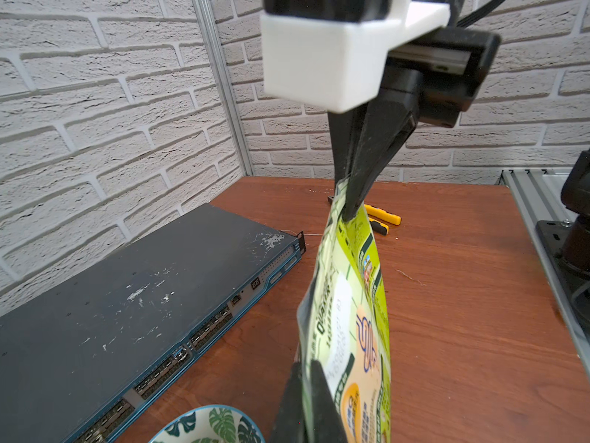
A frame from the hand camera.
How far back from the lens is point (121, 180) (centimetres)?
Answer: 53.6
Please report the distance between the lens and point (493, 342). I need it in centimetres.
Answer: 26.5
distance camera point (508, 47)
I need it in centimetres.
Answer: 45.3
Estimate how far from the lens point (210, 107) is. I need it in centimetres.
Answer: 70.8
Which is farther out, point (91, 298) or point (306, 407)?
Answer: point (91, 298)
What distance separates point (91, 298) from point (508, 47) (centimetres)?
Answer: 82.6
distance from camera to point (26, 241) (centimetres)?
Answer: 42.6
